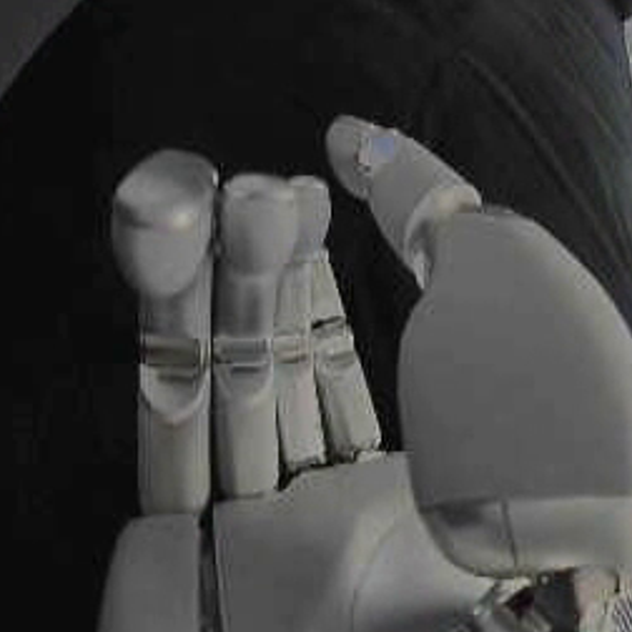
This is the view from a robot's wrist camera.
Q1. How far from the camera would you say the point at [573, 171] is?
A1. 33.8 inches

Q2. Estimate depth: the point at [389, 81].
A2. 26.1 inches

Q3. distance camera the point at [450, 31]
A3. 28.9 inches

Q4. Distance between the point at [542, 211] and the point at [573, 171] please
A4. 10.6 inches

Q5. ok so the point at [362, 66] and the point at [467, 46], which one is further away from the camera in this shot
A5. The point at [467, 46]

